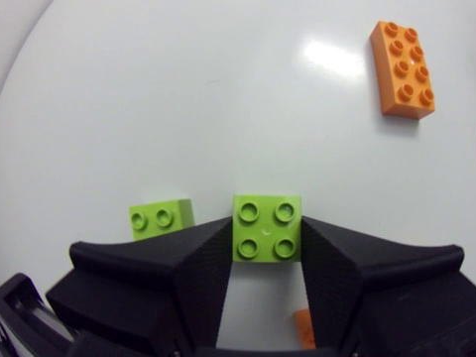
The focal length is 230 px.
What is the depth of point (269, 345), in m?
0.109
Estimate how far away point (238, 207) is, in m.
0.103
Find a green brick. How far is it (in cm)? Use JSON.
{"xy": [267, 227], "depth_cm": 10.1}
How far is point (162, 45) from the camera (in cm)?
13.9
